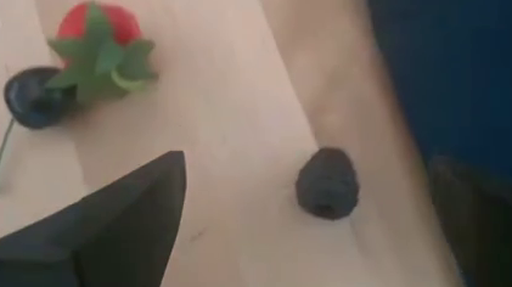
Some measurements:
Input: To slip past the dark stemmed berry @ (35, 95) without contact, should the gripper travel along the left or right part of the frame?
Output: right
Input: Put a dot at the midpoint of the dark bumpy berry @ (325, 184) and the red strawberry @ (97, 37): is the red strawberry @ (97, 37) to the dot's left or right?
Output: left
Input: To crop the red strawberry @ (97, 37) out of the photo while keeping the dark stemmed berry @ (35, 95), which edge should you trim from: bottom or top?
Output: top
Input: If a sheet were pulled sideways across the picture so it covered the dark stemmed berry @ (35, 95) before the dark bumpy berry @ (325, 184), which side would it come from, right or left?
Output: left
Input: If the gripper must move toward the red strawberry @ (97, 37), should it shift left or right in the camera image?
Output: left
